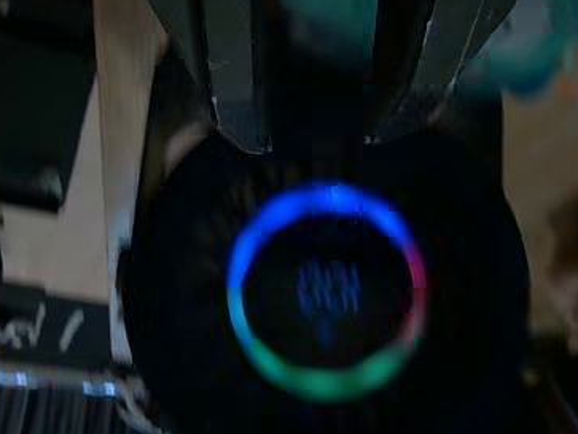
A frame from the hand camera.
[request] What is the distance between pixel (x=230, y=105) and pixel (x=508, y=150), measured point to point in centimetres?
[reply] 27.9 centimeters.
[request] Between pixel (x=542, y=48) and pixel (x=561, y=158), how far is it in centimetres?
[reply] 15.0 centimeters.
[request] Is the separation between pixel (x=438, y=85) and the camera under 10 centimeters? Answer yes or no.
[reply] Yes.
[request] Pixel (x=438, y=85) and pixel (x=540, y=75): distance in centimetres?
[reply] 15.6 centimeters.
[request] please estimate depth for pixel (x=508, y=150)
[centimetres]
[reply] 33.8 centimeters.
[request] Need depth of pixel (x=540, y=75) from the camera. [centimetres]
[reply] 22.3 centimeters.
